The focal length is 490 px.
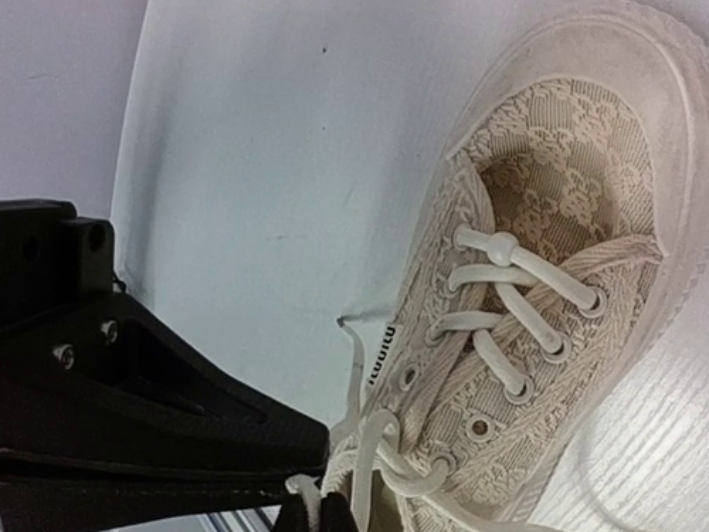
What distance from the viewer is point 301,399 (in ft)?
1.00

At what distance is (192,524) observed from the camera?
45.0 centimetres

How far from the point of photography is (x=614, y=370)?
4.90 inches

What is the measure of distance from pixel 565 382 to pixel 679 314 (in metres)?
0.06

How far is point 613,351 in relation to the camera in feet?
0.40

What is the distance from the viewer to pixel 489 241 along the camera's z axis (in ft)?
0.44

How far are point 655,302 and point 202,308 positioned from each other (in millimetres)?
351

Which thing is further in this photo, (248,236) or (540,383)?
(248,236)

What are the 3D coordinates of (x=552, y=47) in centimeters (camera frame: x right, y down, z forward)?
(5.7, -6.1, 12.1)

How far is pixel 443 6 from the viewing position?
20.3 cm

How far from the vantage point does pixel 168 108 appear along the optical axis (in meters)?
0.43

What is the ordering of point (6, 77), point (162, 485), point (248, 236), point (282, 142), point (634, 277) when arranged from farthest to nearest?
point (6, 77) > point (248, 236) > point (282, 142) > point (634, 277) > point (162, 485)

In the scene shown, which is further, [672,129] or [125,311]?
[125,311]

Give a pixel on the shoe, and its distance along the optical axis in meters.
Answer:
[555,275], 0.124 meters

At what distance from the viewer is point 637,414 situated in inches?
6.16

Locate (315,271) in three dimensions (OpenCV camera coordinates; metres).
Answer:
(-0.023, 0.003, 0.283)

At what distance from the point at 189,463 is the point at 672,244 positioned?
5.10 inches

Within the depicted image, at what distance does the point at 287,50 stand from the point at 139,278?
0.33 m
